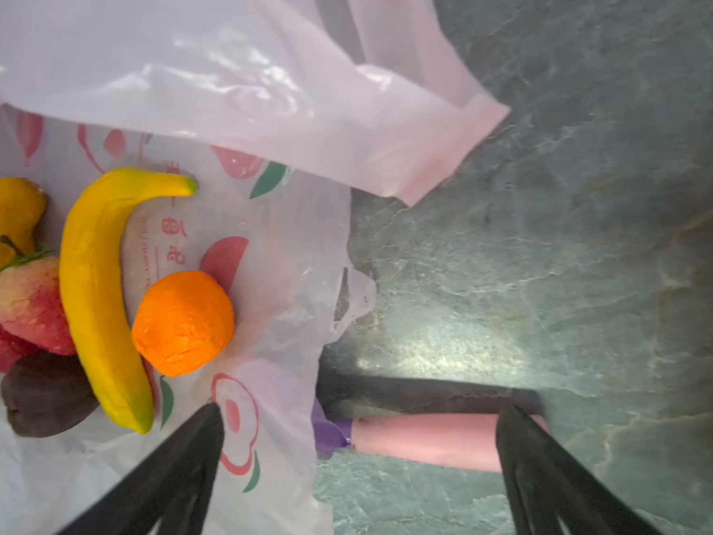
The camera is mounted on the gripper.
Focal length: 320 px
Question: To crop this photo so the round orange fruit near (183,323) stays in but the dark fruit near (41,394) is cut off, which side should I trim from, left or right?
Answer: Left.

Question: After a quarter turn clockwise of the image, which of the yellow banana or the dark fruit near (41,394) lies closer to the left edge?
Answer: The dark fruit.

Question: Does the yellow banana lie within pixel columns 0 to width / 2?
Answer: Yes.

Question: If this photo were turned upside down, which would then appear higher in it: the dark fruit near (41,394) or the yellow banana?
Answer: The dark fruit.

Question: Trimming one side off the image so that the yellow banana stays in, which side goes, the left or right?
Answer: Right.

